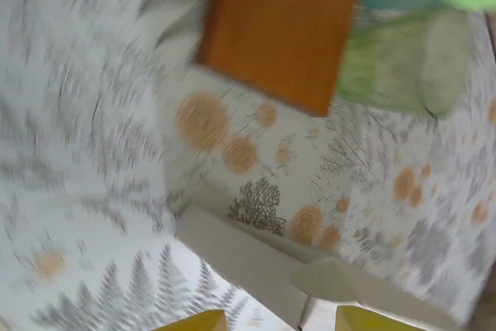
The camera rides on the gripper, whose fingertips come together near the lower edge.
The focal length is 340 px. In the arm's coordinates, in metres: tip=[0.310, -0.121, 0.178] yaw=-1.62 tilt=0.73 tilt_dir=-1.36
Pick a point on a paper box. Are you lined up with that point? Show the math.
Paper box: pixel (302, 283)
Where the gripper would land if lowered vertically: (110, 204)
Offset right in the picture ~ 0.044 m
Offset up in the picture ~ -0.018 m
Picture right, in the arm's axes = (cos(yaw), sin(yaw)) = (cos(-1.62), sin(-1.62)) = (-0.049, -0.999)
Picture up, in the arm's axes = (-sin(yaw), cos(yaw)) = (0.999, -0.049)
Move = offset right * picture right + offset up * picture up = 0.044 * (-0.049, -0.999) + (-0.018) * (0.999, -0.049) = (-0.020, -0.043) m
Target = tip + move = (0.310, -0.121) + (-0.020, -0.043) = (0.290, -0.164) m
Length of the move = sqrt((-0.020)**2 + (-0.043)**2) = 0.047 m
Lined up (within 0.02 m)? 0.047 >= 0.02, so no
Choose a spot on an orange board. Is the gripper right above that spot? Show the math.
Orange board: pixel (277, 41)
Where the gripper would land if lowered vertically: (110, 204)
Offset right in the picture ~ 0.120 m
Offset up in the picture ~ 0.102 m
Picture right, in the arm's axes = (cos(yaw), sin(yaw)) = (cos(-1.62), sin(-1.62)) = (-0.049, -0.999)
Picture up, in the arm's axes = (-sin(yaw), cos(yaw)) = (0.999, -0.049)
Move = offset right * picture right + offset up * picture up = 0.120 * (-0.049, -0.999) + 0.102 * (0.999, -0.049) = (0.096, -0.125) m
Target = tip + move = (0.310, -0.121) + (0.096, -0.125) = (0.406, -0.246) m
Length of the move = sqrt(0.096**2 + (-0.125)**2) = 0.158 m
Lined up (within 0.02 m)? 0.158 >= 0.02, so no
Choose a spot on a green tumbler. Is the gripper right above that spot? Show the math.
Green tumbler: pixel (406, 64)
Where the gripper would land if lowered vertically: (110, 204)
Offset right in the picture ~ 0.186 m
Offset up in the picture ~ 0.084 m
Picture right, in the arm's axes = (cos(yaw), sin(yaw)) = (cos(-1.62), sin(-1.62)) = (-0.049, -0.999)
Picture up, in the arm's axes = (-sin(yaw), cos(yaw)) = (0.999, -0.049)
Move = offset right * picture right + offset up * picture up = 0.186 * (-0.049, -0.999) + 0.084 * (0.999, -0.049) = (0.075, -0.190) m
Target = tip + move = (0.310, -0.121) + (0.075, -0.190) = (0.385, -0.311) m
Length of the move = sqrt(0.075**2 + (-0.190)**2) = 0.204 m
Lined up (within 0.02 m)? 0.204 >= 0.02, so no
